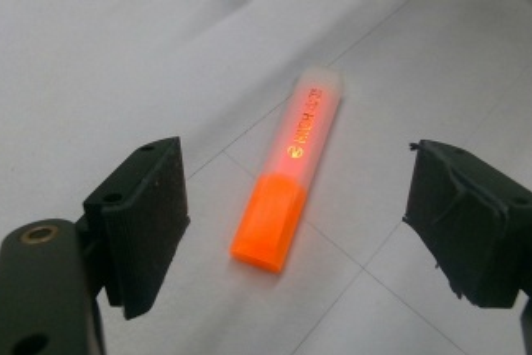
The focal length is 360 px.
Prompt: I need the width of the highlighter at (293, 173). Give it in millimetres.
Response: approx. 22 mm

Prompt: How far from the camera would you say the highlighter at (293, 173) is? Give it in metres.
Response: approx. 0.167 m

